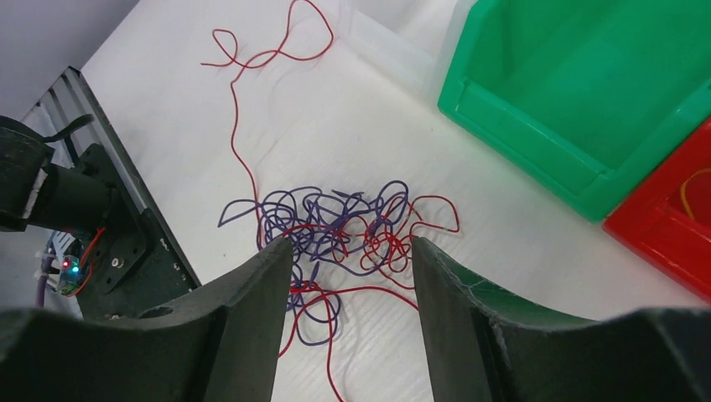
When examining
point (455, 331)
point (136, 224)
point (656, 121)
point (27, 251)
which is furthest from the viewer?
point (27, 251)

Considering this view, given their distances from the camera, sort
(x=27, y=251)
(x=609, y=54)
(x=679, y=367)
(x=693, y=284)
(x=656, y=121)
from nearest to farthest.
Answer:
1. (x=679, y=367)
2. (x=693, y=284)
3. (x=656, y=121)
4. (x=609, y=54)
5. (x=27, y=251)

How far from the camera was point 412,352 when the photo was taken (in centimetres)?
23.0

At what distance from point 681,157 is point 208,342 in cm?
18.9

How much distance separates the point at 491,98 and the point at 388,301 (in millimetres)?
145

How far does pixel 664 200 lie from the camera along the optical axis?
0.160 meters

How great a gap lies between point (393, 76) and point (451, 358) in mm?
229

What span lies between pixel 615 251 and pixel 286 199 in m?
0.233

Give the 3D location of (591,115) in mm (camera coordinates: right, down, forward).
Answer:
(153, -56, 231)

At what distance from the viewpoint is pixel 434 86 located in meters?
0.240

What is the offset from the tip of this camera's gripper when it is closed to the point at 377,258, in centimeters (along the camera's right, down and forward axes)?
(1.9, 2.3, 11.0)

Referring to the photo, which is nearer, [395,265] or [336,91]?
[395,265]

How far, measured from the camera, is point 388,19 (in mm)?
312

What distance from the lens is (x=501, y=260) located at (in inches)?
8.92

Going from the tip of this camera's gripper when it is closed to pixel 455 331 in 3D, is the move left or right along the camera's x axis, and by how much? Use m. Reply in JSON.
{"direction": "right", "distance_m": 0.026}

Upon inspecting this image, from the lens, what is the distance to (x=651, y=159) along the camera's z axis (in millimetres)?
158

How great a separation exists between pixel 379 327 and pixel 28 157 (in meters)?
0.320

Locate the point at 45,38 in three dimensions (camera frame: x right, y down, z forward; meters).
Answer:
(-0.448, -0.239, 0.523)

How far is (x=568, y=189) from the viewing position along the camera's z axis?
195 mm

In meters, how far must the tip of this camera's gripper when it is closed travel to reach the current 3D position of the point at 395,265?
0.111

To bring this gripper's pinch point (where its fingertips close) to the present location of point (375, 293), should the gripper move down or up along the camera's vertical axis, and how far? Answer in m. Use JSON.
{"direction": "down", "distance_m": 0.047}

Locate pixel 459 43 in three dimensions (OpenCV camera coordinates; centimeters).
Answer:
(6.2, -9.4, 21.3)

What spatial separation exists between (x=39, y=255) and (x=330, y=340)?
1.280ft

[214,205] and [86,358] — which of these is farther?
[214,205]

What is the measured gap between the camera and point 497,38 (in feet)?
0.704

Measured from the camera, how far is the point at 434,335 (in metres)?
0.109

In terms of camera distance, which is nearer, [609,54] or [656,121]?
[656,121]
